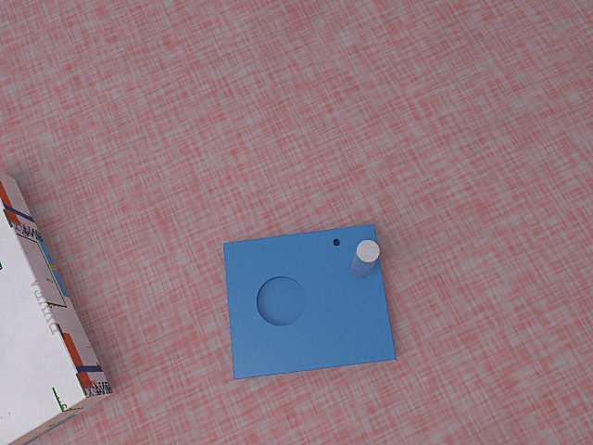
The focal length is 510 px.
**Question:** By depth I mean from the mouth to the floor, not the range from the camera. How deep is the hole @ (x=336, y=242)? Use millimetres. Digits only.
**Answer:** 8

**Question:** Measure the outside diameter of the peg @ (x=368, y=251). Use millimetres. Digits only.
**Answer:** 13

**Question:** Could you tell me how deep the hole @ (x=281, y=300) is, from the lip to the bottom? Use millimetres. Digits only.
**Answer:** 6

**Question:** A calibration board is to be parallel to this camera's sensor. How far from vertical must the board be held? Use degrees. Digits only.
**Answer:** 74

